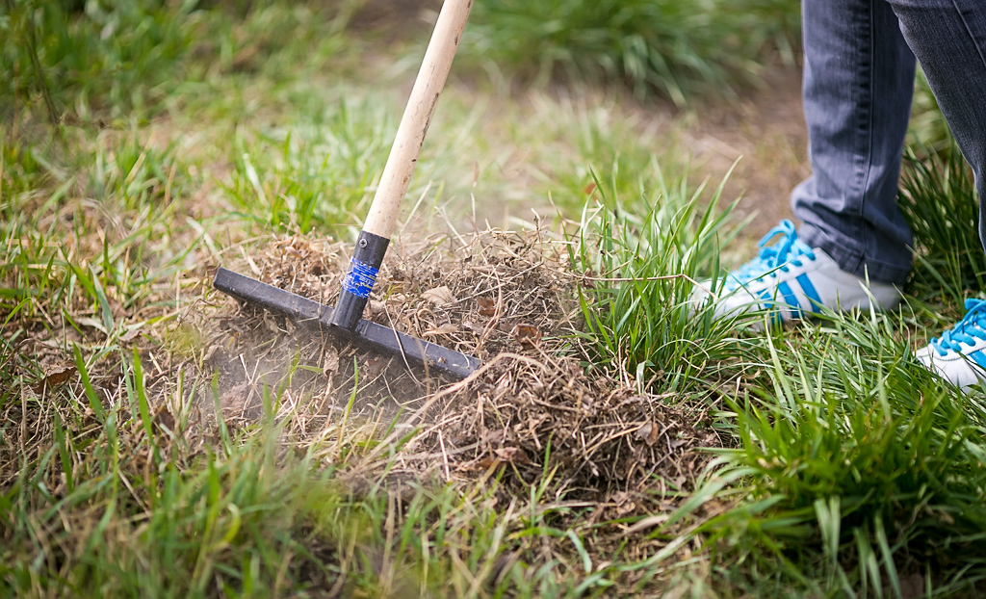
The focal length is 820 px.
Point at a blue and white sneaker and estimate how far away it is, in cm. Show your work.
Location: (794, 283)
Edges: (696, 289), (899, 291)
Size in pixels = √((899 - 696)² + (291 - 289)²) = 203 px
Real size ≈ 26.8 cm
Depth = focal length · real size / size in pixels = 820 · 26.8 / 203 = 108.3 cm
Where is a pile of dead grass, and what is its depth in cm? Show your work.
Location: (504, 393)
Edges: (251, 271), (705, 460)
Size in pixels = √((705 - 251)² + (460 - 271)²) = 492 px
Real size ≈ 54.7 cm
Depth = focal length · real size / size in pixels = 820 · 54.7 / 492 = 91.2 cm
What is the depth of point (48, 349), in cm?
100.1
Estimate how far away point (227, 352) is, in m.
0.974
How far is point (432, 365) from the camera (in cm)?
89.4
